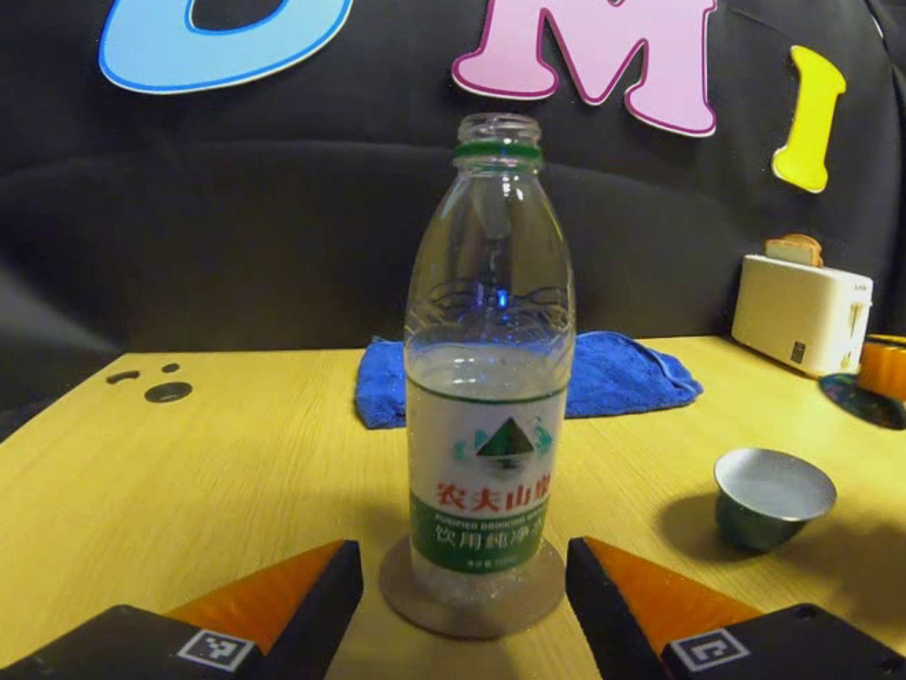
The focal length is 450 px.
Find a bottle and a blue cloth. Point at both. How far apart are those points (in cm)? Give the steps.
Bottle: at (492, 280), depth: about 13.1 cm
Blue cloth: at (626, 381), depth: about 42.7 cm
Gap across the image: about 16.8 cm
Depth gap = 42.7 - 13.1 = 29.6 cm
Total distance = sqrt(gap across the image^2 + depth gap^2) = sqrt(16.8^2 + 29.6^2) = 34.0 cm
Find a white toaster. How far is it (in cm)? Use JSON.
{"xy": [803, 305], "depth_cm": 49.4}
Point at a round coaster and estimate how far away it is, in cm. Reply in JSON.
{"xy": [481, 621], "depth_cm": 16.6}
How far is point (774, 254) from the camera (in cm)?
56.9
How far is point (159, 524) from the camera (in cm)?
20.4
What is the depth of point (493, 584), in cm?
17.3
